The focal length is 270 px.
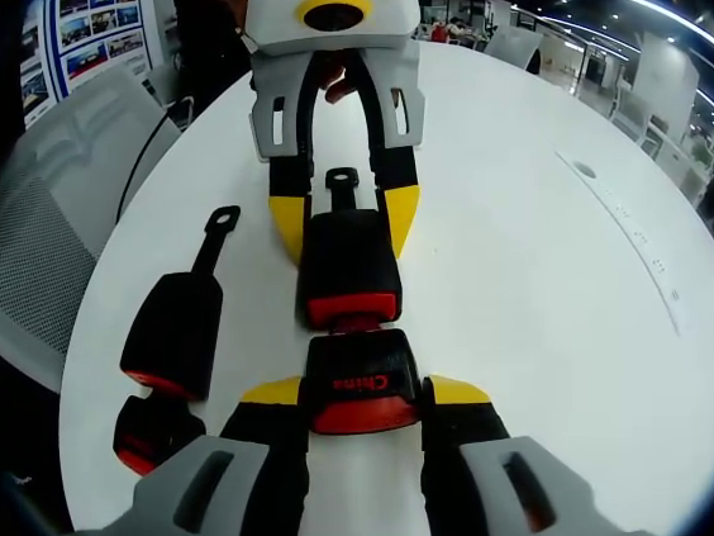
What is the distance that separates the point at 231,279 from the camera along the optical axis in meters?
0.167

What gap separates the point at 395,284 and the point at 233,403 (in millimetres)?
106

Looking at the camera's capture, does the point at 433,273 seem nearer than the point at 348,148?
Yes

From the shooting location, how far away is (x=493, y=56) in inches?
42.15

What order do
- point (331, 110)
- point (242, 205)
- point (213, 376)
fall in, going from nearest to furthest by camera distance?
1. point (213, 376)
2. point (242, 205)
3. point (331, 110)

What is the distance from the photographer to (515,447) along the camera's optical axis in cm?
5.1

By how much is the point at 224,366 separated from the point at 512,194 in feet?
0.881

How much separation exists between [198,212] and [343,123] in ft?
0.697

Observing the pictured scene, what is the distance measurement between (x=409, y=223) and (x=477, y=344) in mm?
82

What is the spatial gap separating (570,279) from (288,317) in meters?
0.204

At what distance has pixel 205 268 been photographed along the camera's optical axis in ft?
0.542

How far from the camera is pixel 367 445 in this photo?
0.351ft

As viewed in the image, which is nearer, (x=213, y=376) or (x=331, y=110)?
(x=213, y=376)

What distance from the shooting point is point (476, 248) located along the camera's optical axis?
17.7 centimetres

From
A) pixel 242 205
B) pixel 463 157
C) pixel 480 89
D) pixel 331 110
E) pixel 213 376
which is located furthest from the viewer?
pixel 480 89

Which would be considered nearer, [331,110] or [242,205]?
[242,205]

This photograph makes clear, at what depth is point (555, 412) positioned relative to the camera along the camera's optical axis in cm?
10.4

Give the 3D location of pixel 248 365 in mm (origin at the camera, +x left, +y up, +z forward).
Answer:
(59, -54, 132)

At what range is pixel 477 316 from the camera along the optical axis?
0.146 metres

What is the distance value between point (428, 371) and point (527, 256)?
0.118 metres

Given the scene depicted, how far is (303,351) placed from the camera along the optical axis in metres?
0.137

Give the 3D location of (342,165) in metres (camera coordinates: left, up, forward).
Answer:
(0.014, 0.098, 0.244)

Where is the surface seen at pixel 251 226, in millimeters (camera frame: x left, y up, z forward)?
(83, 33, 198)
